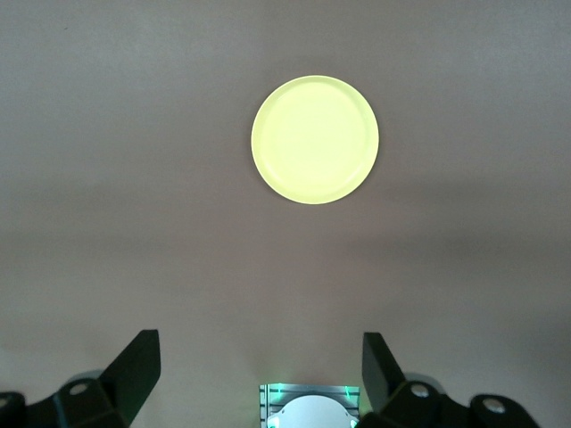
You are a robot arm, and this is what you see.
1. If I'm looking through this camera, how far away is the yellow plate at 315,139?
51.0 cm
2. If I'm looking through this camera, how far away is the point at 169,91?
50.3 cm
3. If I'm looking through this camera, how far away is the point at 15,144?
53.6 cm
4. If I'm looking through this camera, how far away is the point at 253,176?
53.4 cm
